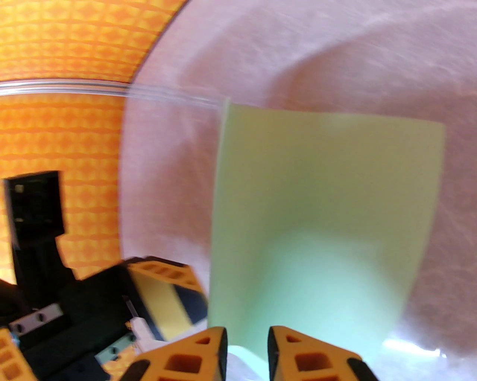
[request] How should the TCP move, along its own three axes, to reach the paper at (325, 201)? Measure in cm.
[reply] right: 4.0; up: 2.9; forward: 5.4
